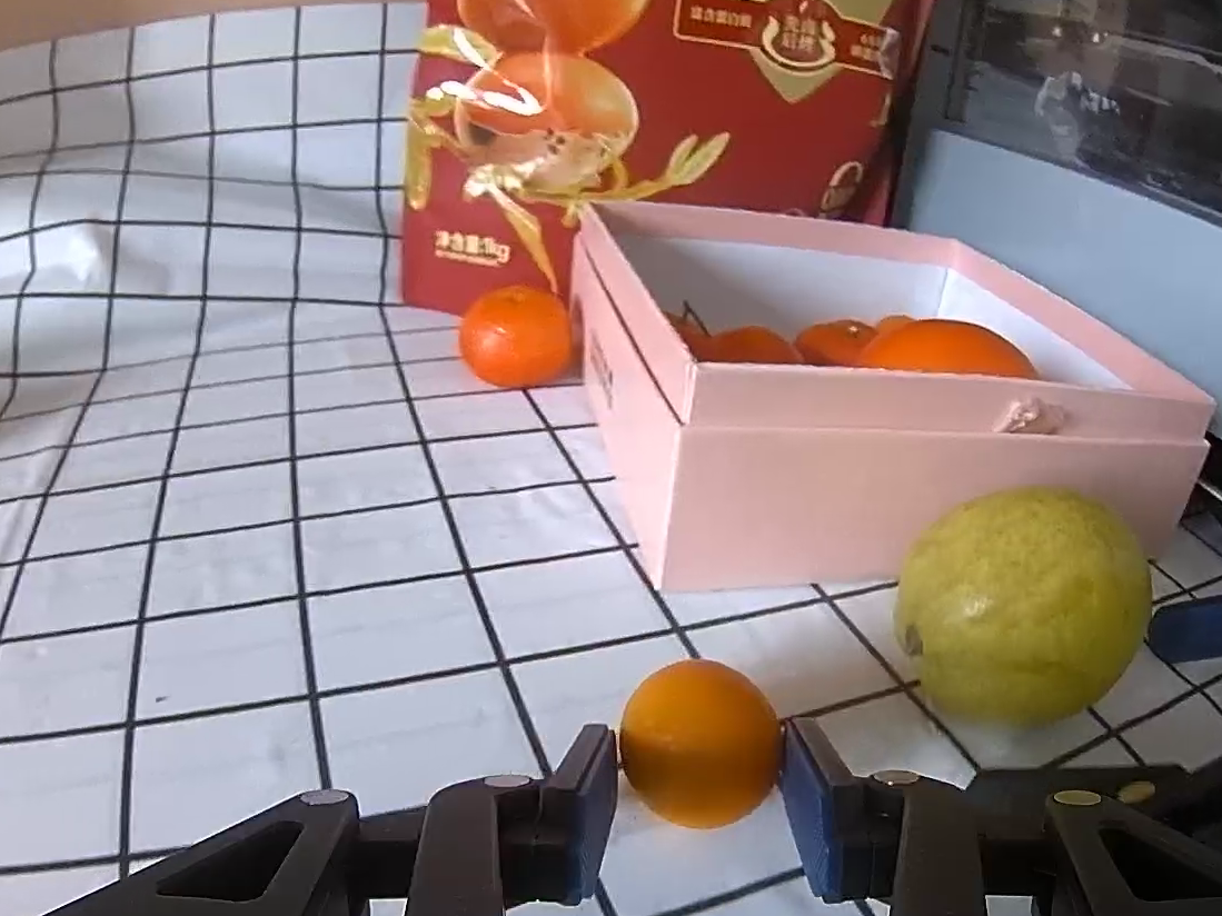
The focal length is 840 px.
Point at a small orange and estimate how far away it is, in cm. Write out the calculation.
Location: (698, 730)
Endpoints: (649, 676), (750, 811)
Apparent size = sqrt((750 - 649)**2 + (811 - 676)**2) = 169 px
Actual size ~ 3.1 cm
Depth = focal length * actual size / apparent size = 840 * 3.1 / 169 = 15.4 cm
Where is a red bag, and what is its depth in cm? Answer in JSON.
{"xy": [674, 2], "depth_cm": 31.7}
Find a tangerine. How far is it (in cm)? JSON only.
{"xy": [933, 344], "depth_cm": 25.0}
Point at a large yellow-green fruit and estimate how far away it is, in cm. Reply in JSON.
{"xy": [1025, 589], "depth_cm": 17.4}
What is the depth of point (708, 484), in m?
0.213
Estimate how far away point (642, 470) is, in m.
0.239
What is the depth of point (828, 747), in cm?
13.0
